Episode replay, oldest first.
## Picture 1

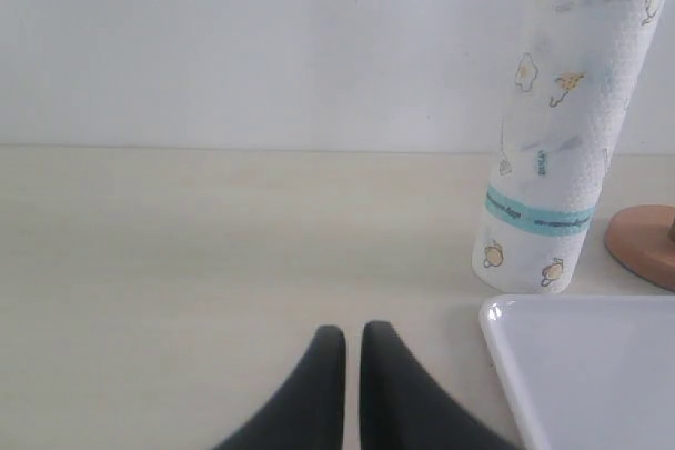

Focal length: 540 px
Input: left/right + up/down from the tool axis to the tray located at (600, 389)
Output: 15.5 centimeters to the right, then 13.9 centimeters down
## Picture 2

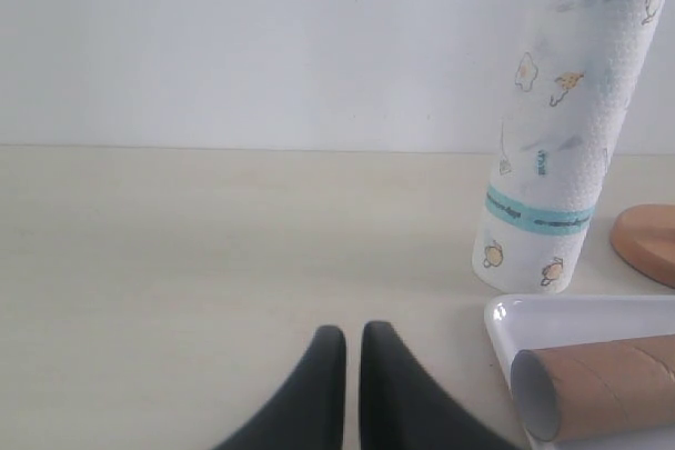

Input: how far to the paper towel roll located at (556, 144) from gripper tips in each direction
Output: 13.7 centimeters to the right, then 0.2 centimeters up, then 27.2 centimeters forward
